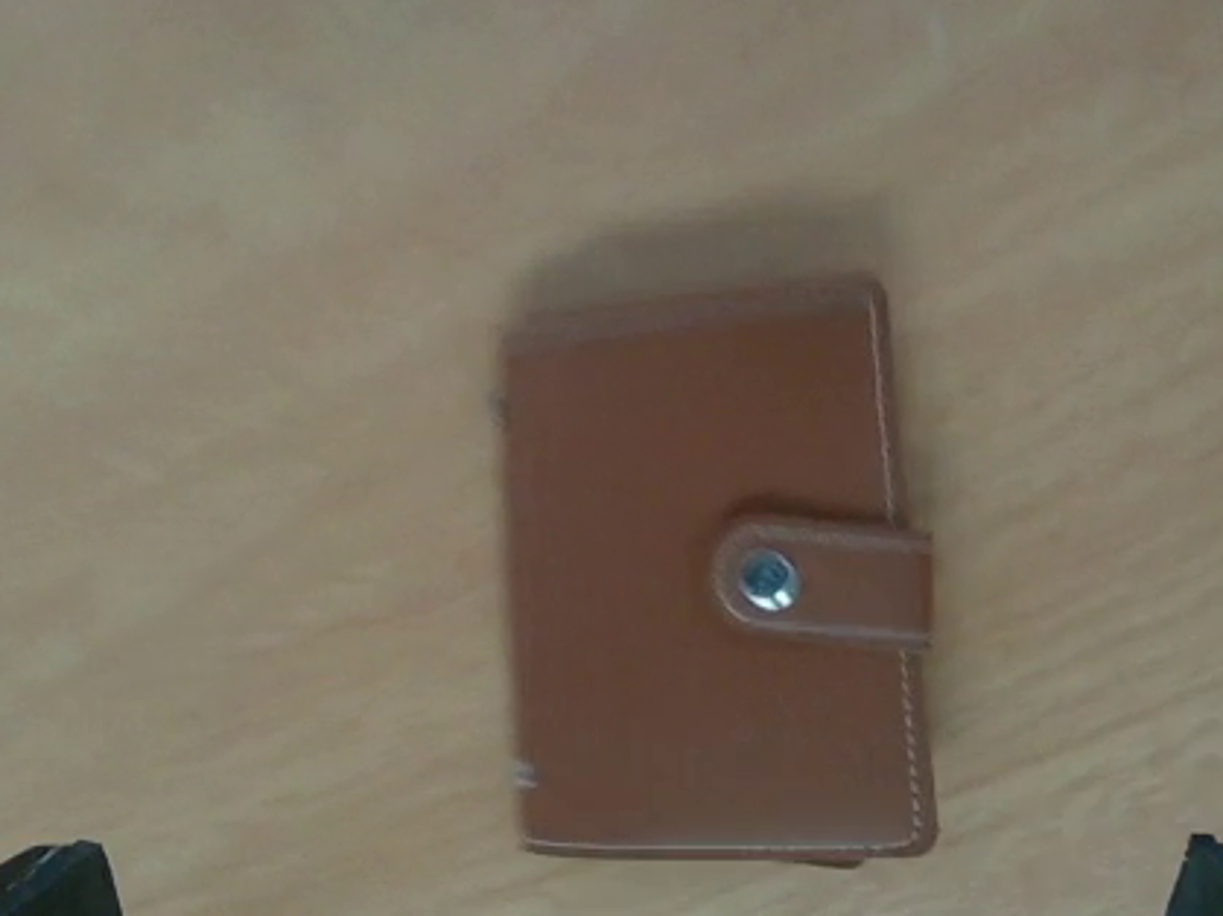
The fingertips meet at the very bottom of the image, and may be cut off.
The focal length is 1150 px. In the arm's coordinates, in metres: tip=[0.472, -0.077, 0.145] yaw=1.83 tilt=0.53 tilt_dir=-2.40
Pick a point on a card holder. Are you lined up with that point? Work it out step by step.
Card holder: at (716, 567)
Where the gripper would land: (808, 696)
Offset right in the image ≈ -0.016 m
Offset up in the image ≈ 0.023 m
Image right, in the arm's axes = (cos(yaw), sin(yaw)) = (cos(1.83), sin(1.83)) = (-0.256, 0.967)
Image up, in the arm's axes = (-sin(yaw), cos(yaw)) = (-0.967, -0.256)
Move = offset right · image right + offset up · image up = -0.016 · (-0.256, 0.967) + 0.023 · (-0.967, -0.256) = (-0.018, -0.021) m
New position = tip + move = (0.472, -0.077) + (-0.018, -0.021) = (0.454, -0.098) m
Distance to move = √((-0.018)² + (-0.021)²) = 0.028 m
Lined up (within 0.02 m)? 0.028 ≥ 0.02, so no
